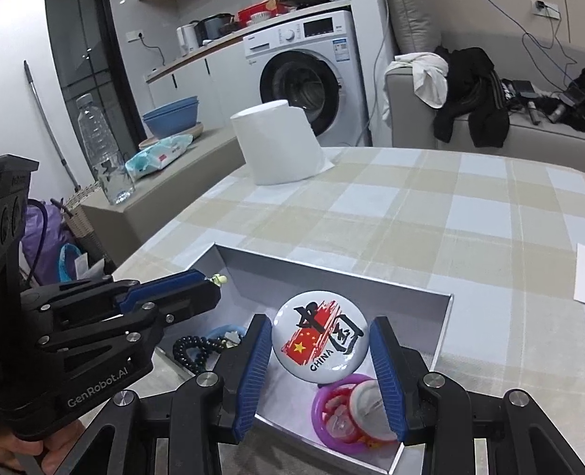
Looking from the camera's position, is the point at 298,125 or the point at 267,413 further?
the point at 298,125

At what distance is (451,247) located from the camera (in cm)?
24.9

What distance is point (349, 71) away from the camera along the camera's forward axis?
115.9 centimetres

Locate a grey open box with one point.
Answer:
(444, 312)

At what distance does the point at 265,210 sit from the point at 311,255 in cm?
12.6

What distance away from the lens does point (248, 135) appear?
1.383 feet

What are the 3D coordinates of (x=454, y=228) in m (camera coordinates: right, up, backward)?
(0.167, 0.010, -0.269)

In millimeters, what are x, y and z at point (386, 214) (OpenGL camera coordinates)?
(107, 27, -319)

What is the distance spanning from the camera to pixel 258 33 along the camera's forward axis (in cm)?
123.2

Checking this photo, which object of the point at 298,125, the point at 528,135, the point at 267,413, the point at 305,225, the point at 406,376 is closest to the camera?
the point at 406,376

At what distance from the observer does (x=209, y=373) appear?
79 millimetres

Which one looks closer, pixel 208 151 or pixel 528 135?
pixel 208 151

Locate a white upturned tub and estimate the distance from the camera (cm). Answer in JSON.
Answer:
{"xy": [275, 141], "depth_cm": 42.2}

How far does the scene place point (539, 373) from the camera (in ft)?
0.415

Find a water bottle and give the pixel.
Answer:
[103,146]

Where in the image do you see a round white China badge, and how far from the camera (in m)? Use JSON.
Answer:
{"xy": [320, 334], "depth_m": 0.117}

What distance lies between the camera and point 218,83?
5.338 feet

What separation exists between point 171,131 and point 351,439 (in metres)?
0.758

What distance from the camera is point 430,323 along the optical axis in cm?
15.1

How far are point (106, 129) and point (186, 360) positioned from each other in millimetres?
475

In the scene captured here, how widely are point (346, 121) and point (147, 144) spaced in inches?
37.19
